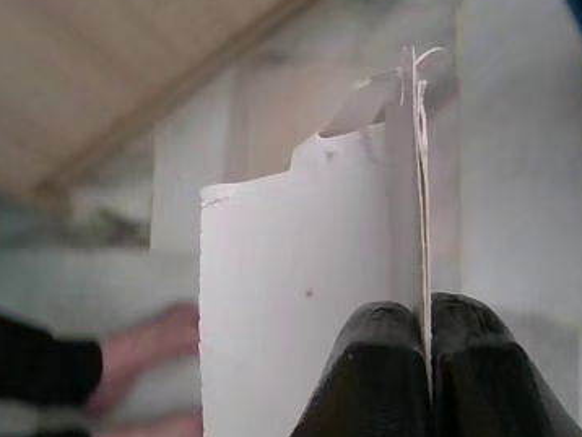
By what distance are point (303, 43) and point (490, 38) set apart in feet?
0.861

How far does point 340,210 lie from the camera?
144mm

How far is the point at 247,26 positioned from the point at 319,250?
2.529 ft

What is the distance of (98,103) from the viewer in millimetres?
857

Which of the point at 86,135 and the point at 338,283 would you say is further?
the point at 86,135

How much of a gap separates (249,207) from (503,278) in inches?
23.57

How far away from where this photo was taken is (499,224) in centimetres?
72.9

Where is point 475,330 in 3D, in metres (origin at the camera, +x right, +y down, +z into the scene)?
(0.022, 0.013, 0.075)

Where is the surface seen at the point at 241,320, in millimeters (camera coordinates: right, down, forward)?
(-12, 25, 156)

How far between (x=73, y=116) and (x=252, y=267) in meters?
0.761

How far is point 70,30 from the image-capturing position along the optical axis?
0.747 metres

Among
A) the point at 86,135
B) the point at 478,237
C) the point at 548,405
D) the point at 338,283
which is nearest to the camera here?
the point at 548,405

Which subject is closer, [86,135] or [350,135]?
[350,135]

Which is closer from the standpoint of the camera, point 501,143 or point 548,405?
point 548,405

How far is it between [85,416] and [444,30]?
688 millimetres

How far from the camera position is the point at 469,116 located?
79.5cm

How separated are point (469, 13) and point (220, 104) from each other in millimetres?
364

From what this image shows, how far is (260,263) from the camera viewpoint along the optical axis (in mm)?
155

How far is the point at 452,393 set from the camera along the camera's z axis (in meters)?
0.065

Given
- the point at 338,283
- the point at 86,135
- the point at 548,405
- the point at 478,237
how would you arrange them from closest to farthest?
the point at 548,405 < the point at 338,283 < the point at 478,237 < the point at 86,135

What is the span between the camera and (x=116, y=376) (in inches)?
32.88

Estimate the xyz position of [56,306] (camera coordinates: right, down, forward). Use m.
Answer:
(-0.332, 0.127, 0.955)

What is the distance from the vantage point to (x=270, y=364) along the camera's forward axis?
14.7 cm
